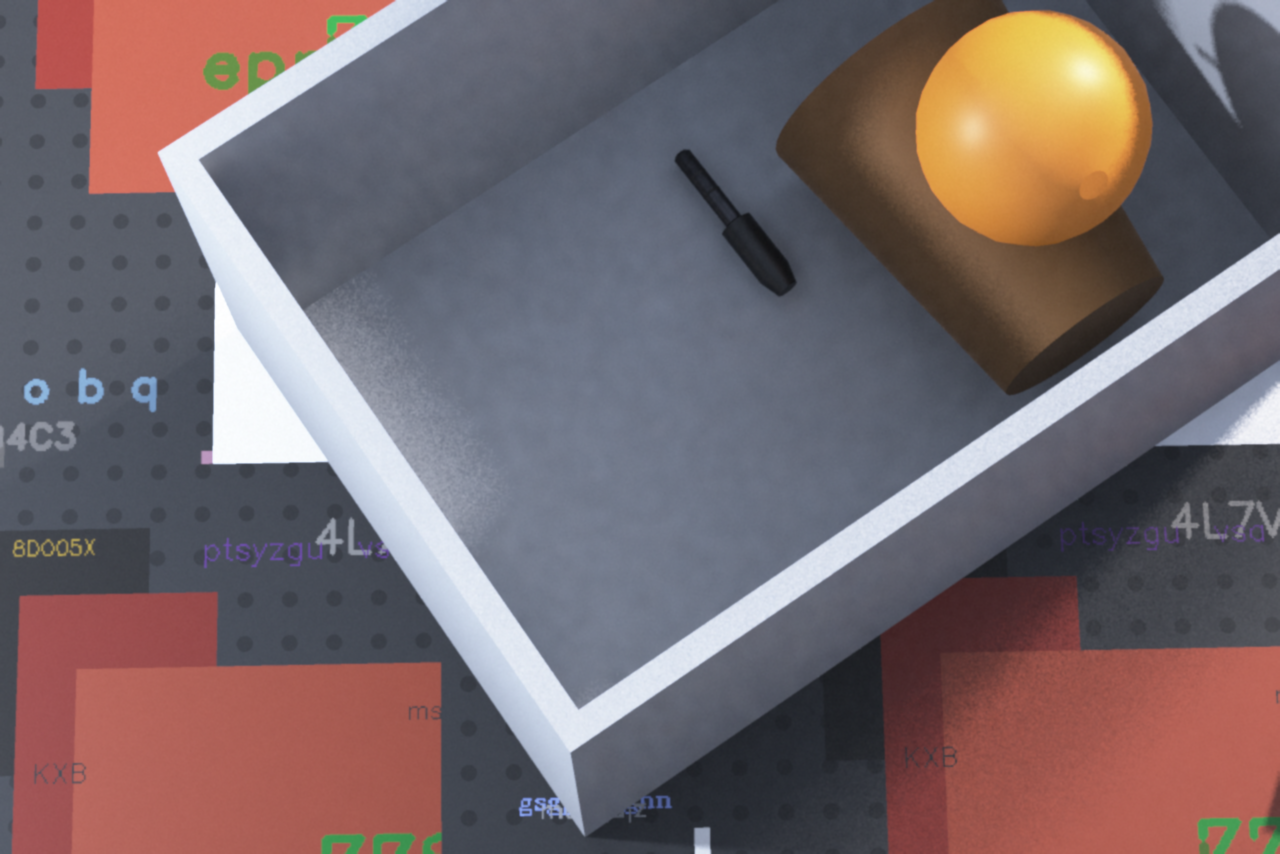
Query: What's the camera depth reading for the cup at pixel (936, 254) in mm?
Result: 980 mm.
Query: What depth would a depth sensor at the camera report for the plug at pixel (740, 230) in mm?
Result: Approximately 1038 mm.
Query: How far from the cup at pixel (936, 254) is the plug at pixel (740, 230) in mm?
Result: Roughly 82 mm.
Query: Please tell me the depth of the point at (483, 406) as seen from the camera. Use mm.
Result: About 1035 mm.
Query: How far into the scene is the point at (925, 573), counting from the camera in mm?
Result: About 961 mm.
Query: Where along the depth axis is the point at (749, 363), counting from the camera in mm?
Result: It's roughly 1038 mm from the lens.
Query: Is the point at (610, 118) less than 600 mm from the camera? Answer yes or no.
Result: no
